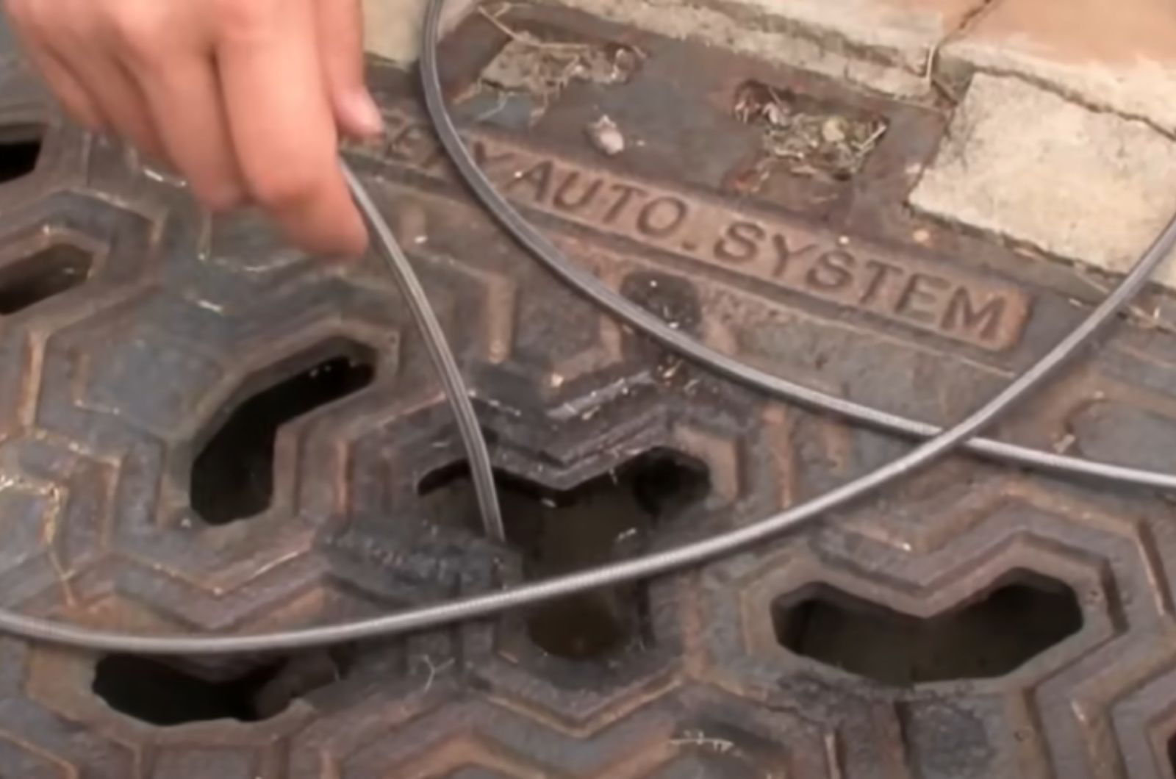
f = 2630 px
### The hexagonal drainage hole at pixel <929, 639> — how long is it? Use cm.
7.2

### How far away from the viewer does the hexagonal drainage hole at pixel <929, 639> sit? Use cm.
62.3

